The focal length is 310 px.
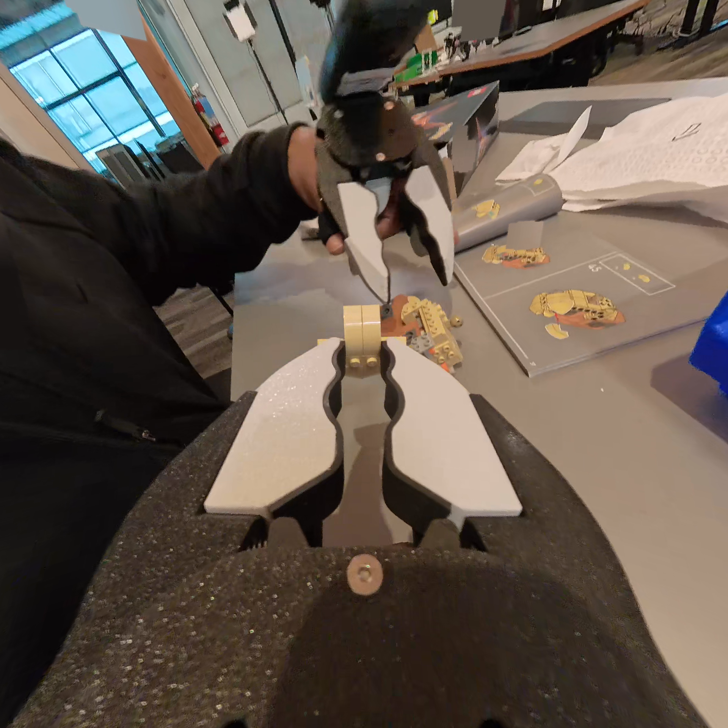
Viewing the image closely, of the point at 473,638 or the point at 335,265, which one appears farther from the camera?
the point at 335,265

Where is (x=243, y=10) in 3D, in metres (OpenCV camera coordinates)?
(-1.298, -3.816, 3.293)

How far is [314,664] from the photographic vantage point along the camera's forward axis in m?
0.04

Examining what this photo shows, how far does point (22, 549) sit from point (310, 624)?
195 mm

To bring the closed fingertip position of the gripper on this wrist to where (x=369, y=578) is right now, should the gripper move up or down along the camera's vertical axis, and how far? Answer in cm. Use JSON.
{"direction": "down", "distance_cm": 4.6}

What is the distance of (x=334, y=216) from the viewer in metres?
0.23

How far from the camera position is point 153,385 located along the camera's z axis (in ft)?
0.85

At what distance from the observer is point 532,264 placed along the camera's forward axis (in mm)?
288

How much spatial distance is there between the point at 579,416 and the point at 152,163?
9.603 feet

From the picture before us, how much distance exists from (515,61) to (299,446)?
2967 millimetres

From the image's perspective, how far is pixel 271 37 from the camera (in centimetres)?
474.6

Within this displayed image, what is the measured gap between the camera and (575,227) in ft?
1.00

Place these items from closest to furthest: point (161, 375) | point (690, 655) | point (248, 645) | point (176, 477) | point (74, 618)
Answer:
point (248, 645) < point (176, 477) < point (690, 655) < point (74, 618) < point (161, 375)

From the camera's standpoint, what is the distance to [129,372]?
246 mm

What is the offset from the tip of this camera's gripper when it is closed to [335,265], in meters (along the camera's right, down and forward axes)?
(-0.040, -0.131, 0.291)

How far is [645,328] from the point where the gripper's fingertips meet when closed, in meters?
0.20

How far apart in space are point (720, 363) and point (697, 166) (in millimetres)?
236

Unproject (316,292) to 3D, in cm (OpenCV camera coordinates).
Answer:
(-6.3, -9.5, 40.3)

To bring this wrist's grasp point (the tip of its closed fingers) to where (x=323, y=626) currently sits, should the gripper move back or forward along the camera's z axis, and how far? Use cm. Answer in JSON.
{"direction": "back", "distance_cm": 10.0}

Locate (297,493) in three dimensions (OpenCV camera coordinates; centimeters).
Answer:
(-1.4, 2.8, 6.6)

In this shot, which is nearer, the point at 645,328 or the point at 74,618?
the point at 74,618

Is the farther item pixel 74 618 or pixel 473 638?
pixel 74 618

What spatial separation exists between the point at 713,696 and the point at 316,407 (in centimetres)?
17.1

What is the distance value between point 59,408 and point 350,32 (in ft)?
0.92

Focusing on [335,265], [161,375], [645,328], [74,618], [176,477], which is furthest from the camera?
[335,265]

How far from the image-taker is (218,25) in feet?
15.18

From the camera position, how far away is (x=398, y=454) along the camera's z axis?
7.5 cm
